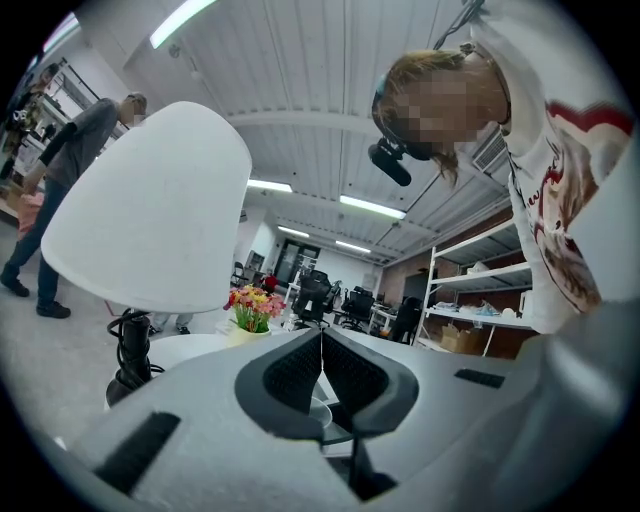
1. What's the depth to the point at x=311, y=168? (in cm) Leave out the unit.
277.0
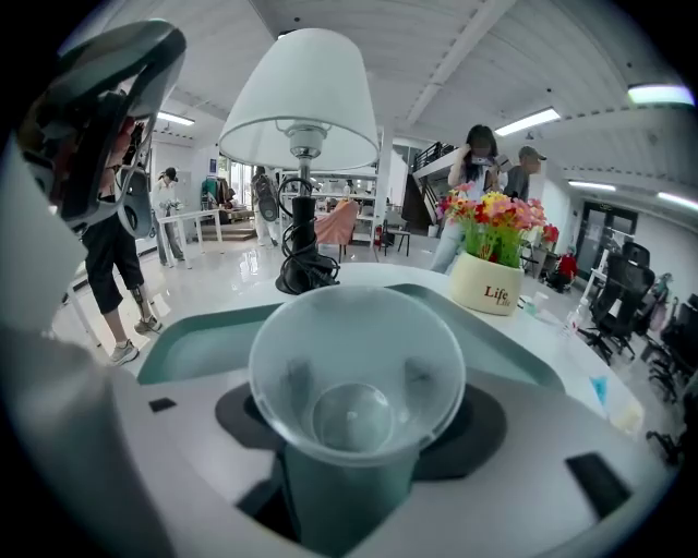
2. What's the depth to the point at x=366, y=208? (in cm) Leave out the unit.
360.0
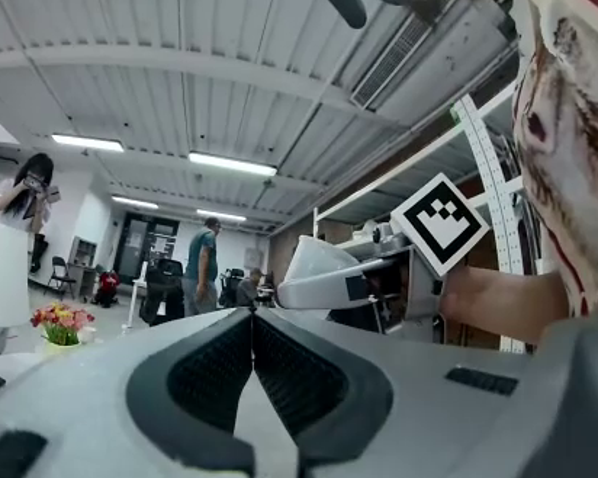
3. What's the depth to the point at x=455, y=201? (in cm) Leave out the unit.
17.9
